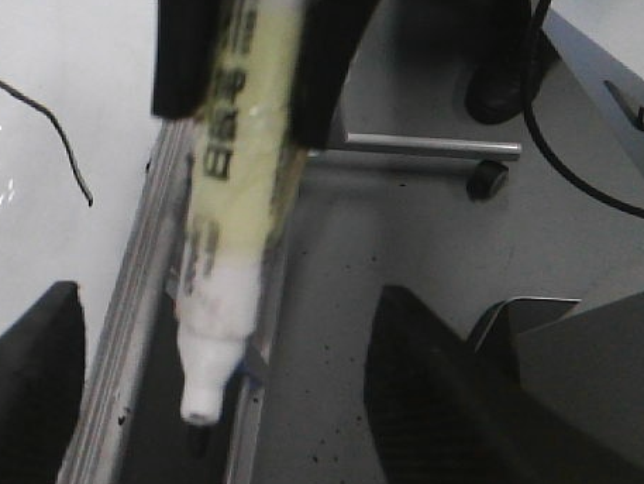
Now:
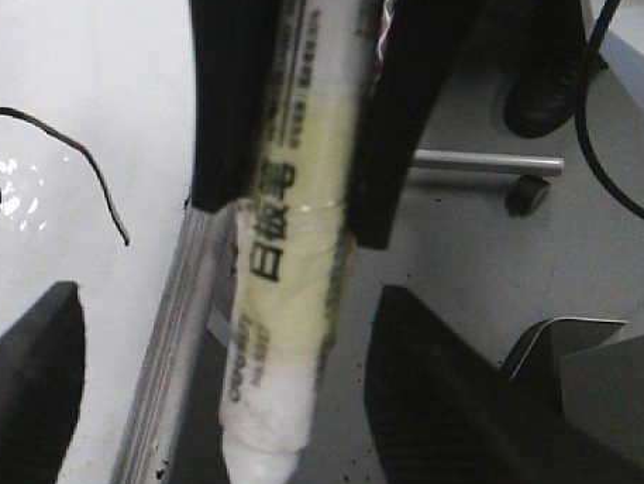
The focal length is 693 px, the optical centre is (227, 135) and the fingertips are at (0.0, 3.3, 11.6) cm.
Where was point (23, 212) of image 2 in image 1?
out of view
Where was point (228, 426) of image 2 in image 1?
[183, 318]
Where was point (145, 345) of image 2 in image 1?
[108, 299]
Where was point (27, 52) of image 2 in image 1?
out of view
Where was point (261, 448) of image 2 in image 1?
[211, 334]
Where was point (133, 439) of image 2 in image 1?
[96, 387]
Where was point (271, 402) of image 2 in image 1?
[219, 291]
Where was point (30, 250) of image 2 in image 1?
out of view
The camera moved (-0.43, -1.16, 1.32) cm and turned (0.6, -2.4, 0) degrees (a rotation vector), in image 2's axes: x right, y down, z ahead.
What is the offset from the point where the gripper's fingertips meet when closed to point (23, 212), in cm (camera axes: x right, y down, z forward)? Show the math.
Match in image 1: out of view, so can't triangulate
Estimated depth ≈ 25.3 cm
Right of the camera = (x − centre x) × depth ÷ focal length = (23 − 227) × 25.3 ÷ 693 = -7.4 cm
Down from the camera = (y − centre y) × depth ÷ focal length = (212 − 135) × 25.3 ÷ 693 = 2.8 cm
Offset = (right, down, depth) − fingertips = (-7.4, 2.8, 25.3) − (0.0, 3.3, 11.6) = (-7.4, -0.5, 13.7) cm
Between the fingers? no
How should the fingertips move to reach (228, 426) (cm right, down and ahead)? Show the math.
Match in image 1: (183, 318)
Lens distortion: small
With the camera's turn undone = (183, 318) rotated by (-0.6, 2.4, 0) degrees = (212, 325)
Shift in y = 325 − 426 = -101 px
Pixels from centre = 325 − 135 = 190 px
Depth = (focal length × move down − pixels from centre × move ahead) ÷ shift = (693 × (-1.16) − 190 × 1.32) ÷ (-101) = (-803.88 − 250.8) ÷ (-101) = -1054.68 ÷ (-101) = 10.4 cm
Right of the camera = (x − centre x) × depth ÷ focal length = (228 − 227) × 10.4 ÷ 693 = 0.0 cm
Down from the camera = (y − centre y) × depth ÷ focal length = (426 − 135) × 10.4 ÷ 693 = 4.4 cm
Offset = (right, down, depth) − fingertips = (0.0, 4.4, 10.4) − (0.0, 3.3, 11.6) = (0.0, 1.1, -1.2) cm
Between the fingers? yes
